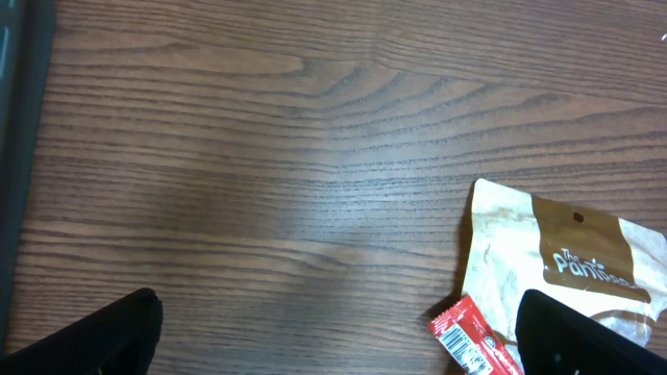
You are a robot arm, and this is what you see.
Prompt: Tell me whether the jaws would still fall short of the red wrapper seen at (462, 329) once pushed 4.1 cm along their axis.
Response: yes

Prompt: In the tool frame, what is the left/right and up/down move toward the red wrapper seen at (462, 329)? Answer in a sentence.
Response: The in-plane displacement from the gripper axis to the red wrapper seen at (462, 329) amounts to 3.2 in right and 4.0 in down.

